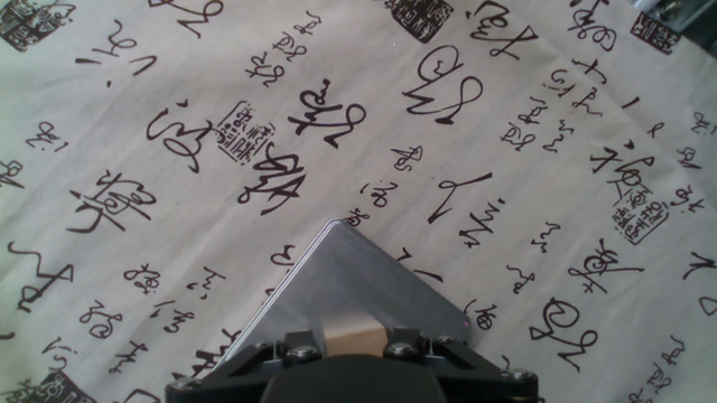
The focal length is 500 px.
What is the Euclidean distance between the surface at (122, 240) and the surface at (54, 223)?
Roughly 3.8 centimeters.
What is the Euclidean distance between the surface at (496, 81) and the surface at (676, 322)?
Roughly 18.8 centimeters.
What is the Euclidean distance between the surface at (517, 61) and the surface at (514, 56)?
Roughly 0.3 centimeters.
